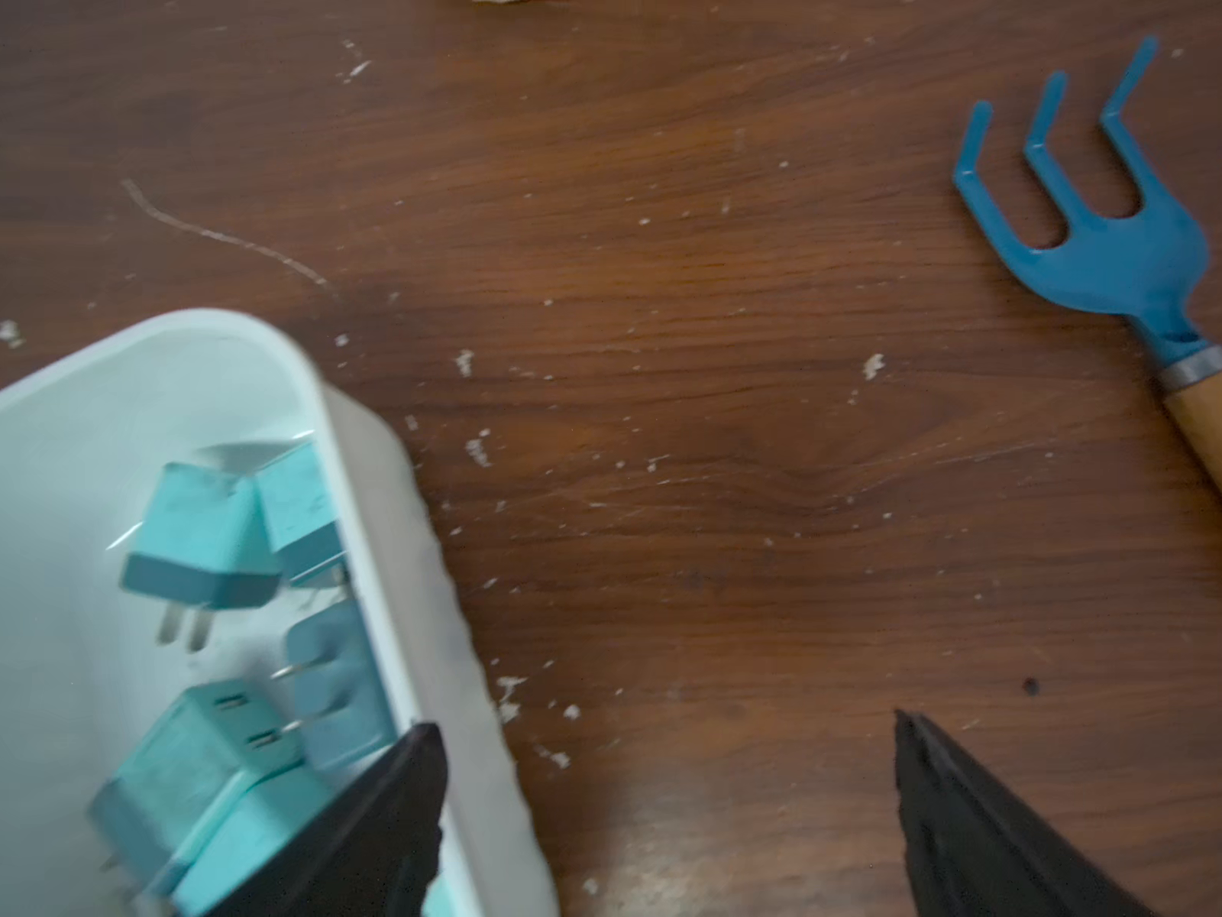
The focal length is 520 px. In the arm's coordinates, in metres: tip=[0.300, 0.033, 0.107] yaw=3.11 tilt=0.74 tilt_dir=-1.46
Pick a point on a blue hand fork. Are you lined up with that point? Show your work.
Blue hand fork: at (1121, 254)
Going straight down, the gripper lands at: (675, 686)
Gap right in the picture ~ 0.167 m
Gap up in the picture ~ 0.145 m
Picture right, in the arm's axes = (cos(yaw), sin(yaw)) = (cos(3.11), sin(3.11)) = (-1.000, 0.032)
Picture up, in the arm's axes = (-sin(yaw), cos(yaw)) = (-0.032, -1.000)
Move = gap right * picture right + gap up * picture up = 0.167 * (-1.000, 0.032) + 0.145 * (-0.032, -1.000) = (-0.172, -0.140) m
Target = tip + move = (0.300, 0.033) + (-0.172, -0.140) = (0.128, -0.107) m
Distance to move = sqrt((-0.172)**2 + (-0.140)**2) = 0.222 m
Lined up (within 0.02 m)? 0.222 >= 0.02, so no
